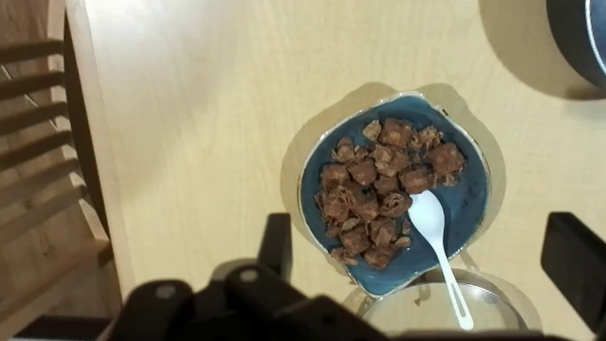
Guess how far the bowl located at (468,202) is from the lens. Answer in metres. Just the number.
0.455
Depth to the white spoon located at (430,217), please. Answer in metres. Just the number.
0.462
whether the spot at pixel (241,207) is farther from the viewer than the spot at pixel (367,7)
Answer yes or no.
yes
